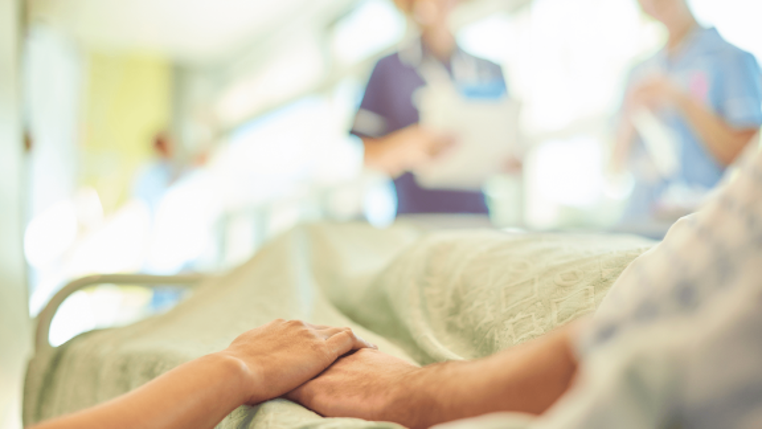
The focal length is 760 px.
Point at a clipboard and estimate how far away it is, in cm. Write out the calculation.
Pixel: (471, 137)
Endpoints: (463, 190), (470, 98)
Span in the image = sqrt((470 - 463)^2 + (190 - 98)^2) = 92 px
True span: about 26.7 cm
Depth = focal length * true span / span in the image = 760 * 26.7 / 92 = 220.6 cm
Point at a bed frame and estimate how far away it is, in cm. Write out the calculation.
Pixel: (101, 281)
Endpoints: (37, 319), (205, 276)
Span in the image = sqrt((205 - 37)^2 + (319 - 276)^2) = 173 px
True span: about 43.5 cm
Depth = focal length * true span / span in the image = 760 * 43.5 / 173 = 191.1 cm
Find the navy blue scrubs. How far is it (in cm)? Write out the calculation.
Pixel: (404, 113)
Endpoints: (417, 41), (427, 212)
Span in the image = sqrt((427 - 417)^2 + (212 - 41)^2) = 171 px
True span: about 57.7 cm
Depth = focal length * true span / span in the image = 760 * 57.7 / 171 = 256.4 cm
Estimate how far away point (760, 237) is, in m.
0.939
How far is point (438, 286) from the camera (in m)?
1.543
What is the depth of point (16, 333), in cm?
209.6
